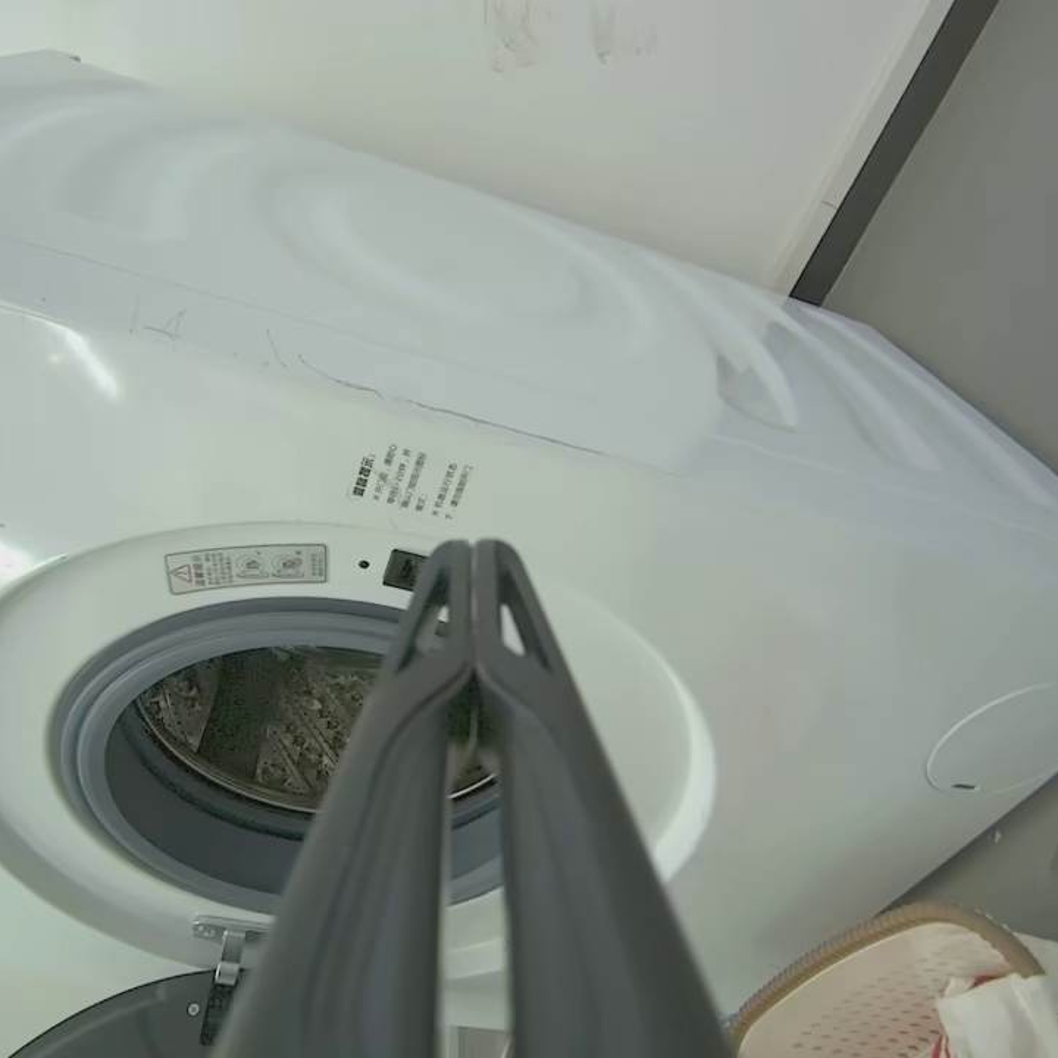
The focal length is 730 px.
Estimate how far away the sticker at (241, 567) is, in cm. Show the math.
Actual size ≈ 8.1 cm
Endpoints: (168, 574), (326, 561)
Size in pixels = √((326 - 168)² + (574 - 561)²) = 159 px
Depth = focal length · actual size / size in pixels = 730 · 8.1 / 159 = 37.2 cm
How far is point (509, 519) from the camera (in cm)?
32.9
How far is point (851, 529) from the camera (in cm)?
34.4
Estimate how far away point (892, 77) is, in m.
0.743
